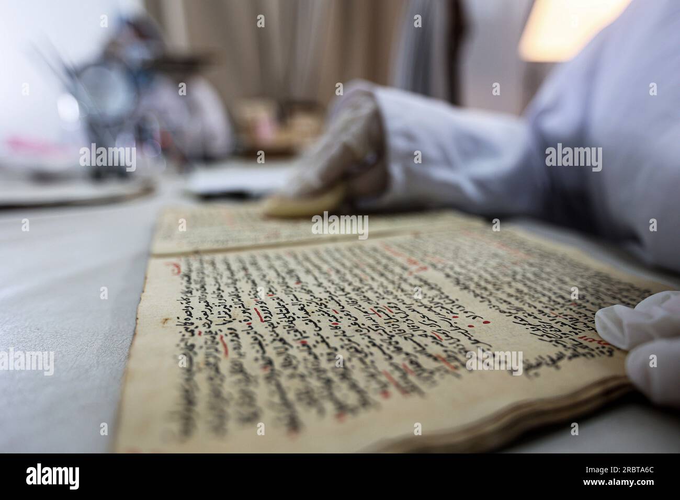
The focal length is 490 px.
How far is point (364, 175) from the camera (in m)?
0.42
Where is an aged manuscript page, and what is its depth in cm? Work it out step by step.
Location: (364, 337)
Edges: (132, 345), (662, 287)
Apparent span = sqrt((662 - 132)^2 + (345 - 287)^2) = 533 px
Physical span ≈ 21.0 cm
Depth = focal length * physical span / apparent span = 490 * 21.0 / 533 = 19.3 cm
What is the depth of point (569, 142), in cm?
37.4
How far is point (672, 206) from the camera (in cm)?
25.9
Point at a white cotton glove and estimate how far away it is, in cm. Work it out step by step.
Location: (346, 154)
Edges: (305, 196), (376, 104)
Apparent span = sqrt((376 - 305)^2 + (196 - 104)^2) = 116 px
Physical span ≈ 10.0 cm
Depth = focal length * physical span / apparent span = 490 * 10.0 / 116 = 42.2 cm
